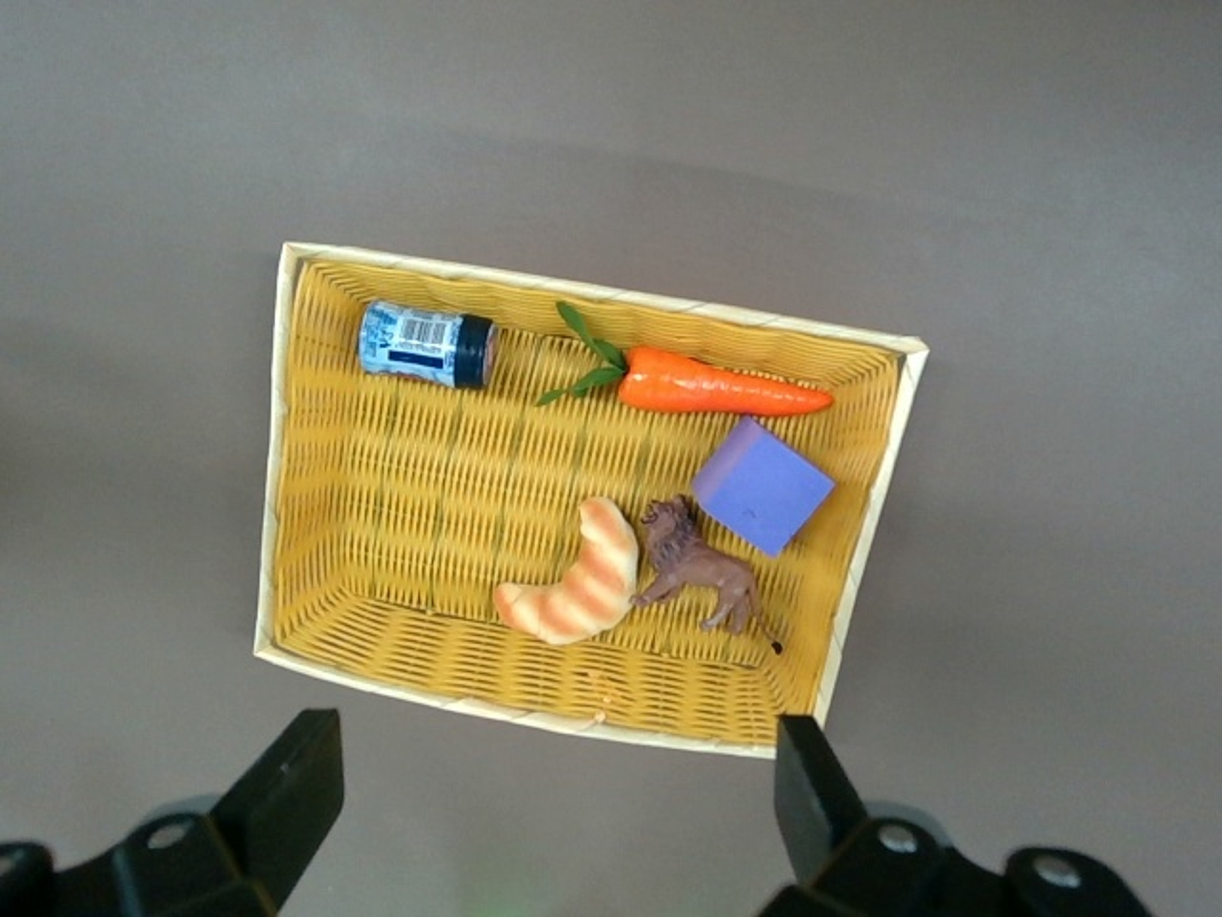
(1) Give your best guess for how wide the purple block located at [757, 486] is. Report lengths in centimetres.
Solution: 7.3
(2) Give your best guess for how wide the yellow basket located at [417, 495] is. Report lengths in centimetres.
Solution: 38.2
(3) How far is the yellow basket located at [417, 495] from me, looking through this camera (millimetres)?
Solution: 534
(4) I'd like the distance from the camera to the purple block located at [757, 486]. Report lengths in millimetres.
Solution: 462
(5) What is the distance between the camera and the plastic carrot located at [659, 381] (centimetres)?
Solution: 47.6
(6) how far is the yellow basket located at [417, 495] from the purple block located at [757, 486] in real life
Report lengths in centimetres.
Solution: 24.3
